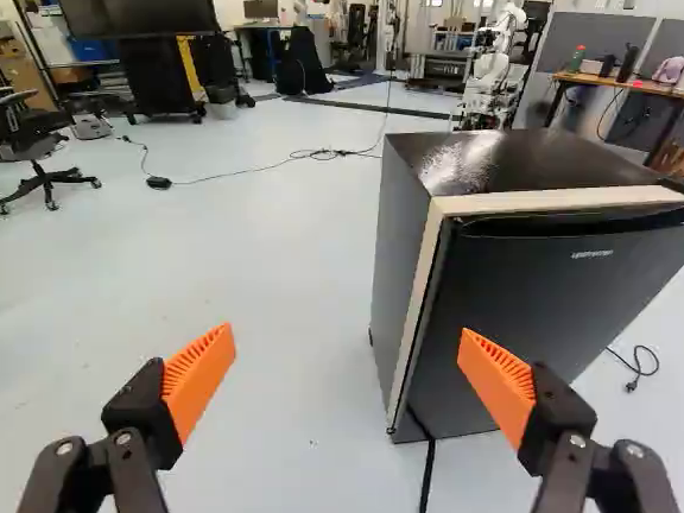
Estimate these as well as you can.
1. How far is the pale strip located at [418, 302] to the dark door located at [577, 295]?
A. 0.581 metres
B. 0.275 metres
B.
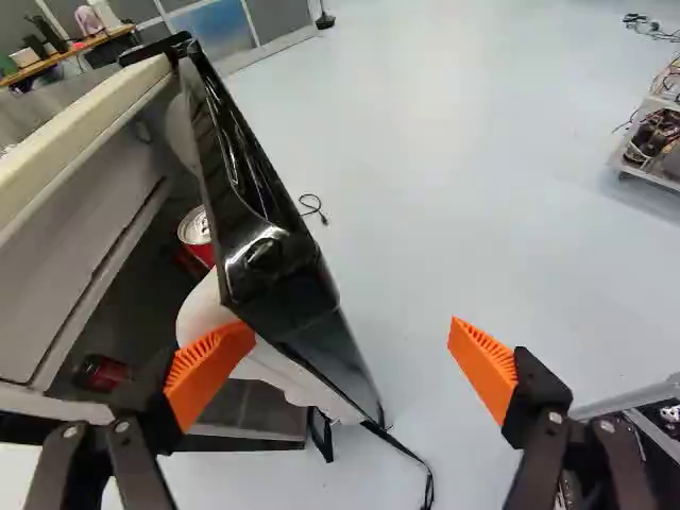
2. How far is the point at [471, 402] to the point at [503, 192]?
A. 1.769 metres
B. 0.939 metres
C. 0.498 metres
B.
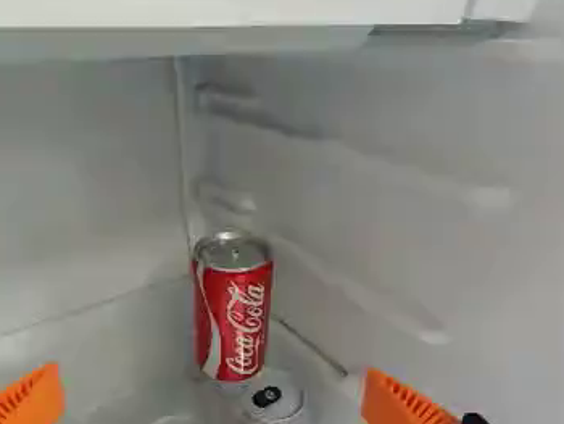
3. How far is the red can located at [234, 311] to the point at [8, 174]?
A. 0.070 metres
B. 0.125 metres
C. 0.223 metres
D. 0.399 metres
C.
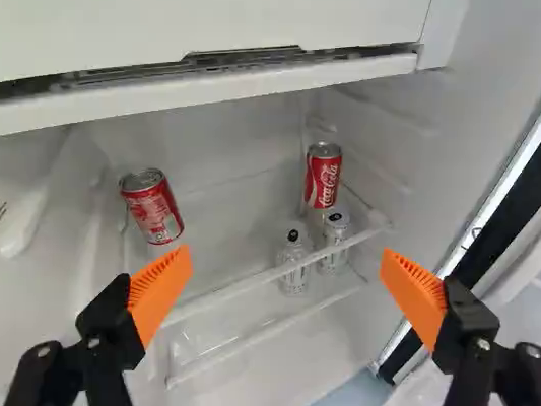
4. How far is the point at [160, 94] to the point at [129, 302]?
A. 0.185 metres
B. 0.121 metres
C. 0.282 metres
B.
